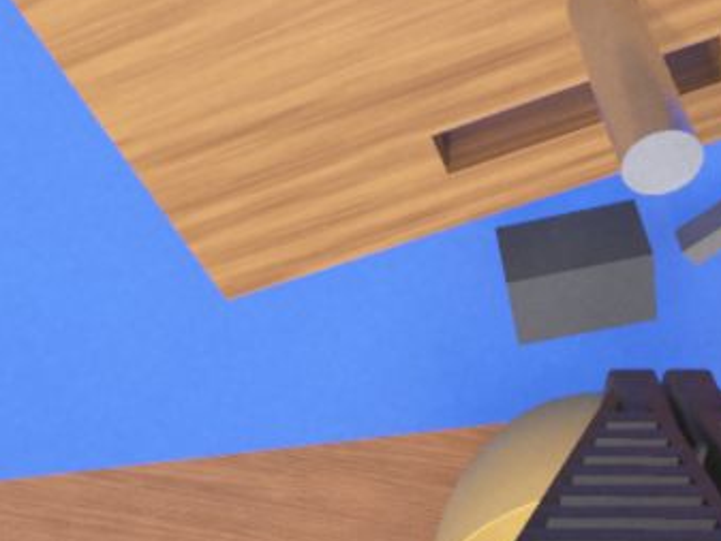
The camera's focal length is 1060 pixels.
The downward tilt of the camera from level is 46°.
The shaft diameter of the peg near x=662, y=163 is 0.7 inches.
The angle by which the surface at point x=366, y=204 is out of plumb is 90°.
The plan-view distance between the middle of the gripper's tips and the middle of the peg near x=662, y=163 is 1.8 inches.
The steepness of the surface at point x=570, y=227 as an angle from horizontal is 90°.
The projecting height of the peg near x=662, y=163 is 2.7 inches.
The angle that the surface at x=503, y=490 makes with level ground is 82°.
